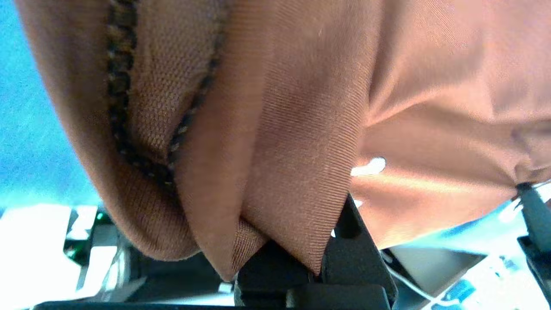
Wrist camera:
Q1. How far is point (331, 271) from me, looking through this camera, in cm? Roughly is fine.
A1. Approximately 7 centimetres.

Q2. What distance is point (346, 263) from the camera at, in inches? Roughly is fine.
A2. Maybe 3 inches.

